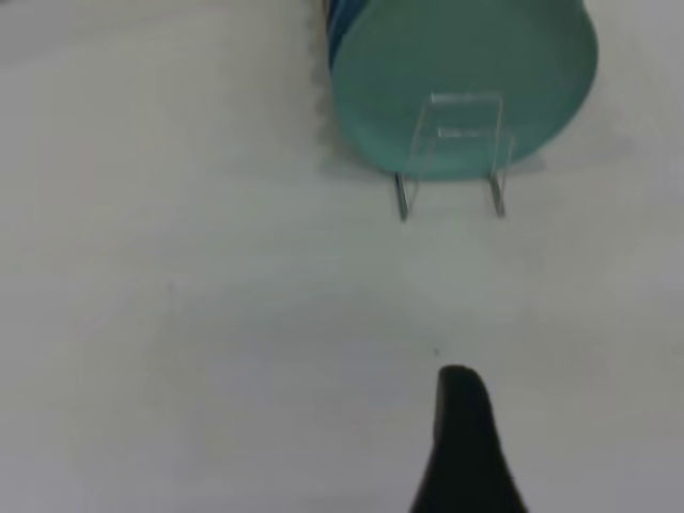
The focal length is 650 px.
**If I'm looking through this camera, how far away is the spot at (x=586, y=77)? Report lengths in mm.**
507

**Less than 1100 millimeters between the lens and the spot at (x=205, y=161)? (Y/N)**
Y

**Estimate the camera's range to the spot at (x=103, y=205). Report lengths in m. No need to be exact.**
0.56

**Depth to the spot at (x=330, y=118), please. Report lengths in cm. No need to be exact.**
61

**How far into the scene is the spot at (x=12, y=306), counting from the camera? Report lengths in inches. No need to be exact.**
20

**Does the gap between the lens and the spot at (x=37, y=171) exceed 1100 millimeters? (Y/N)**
N

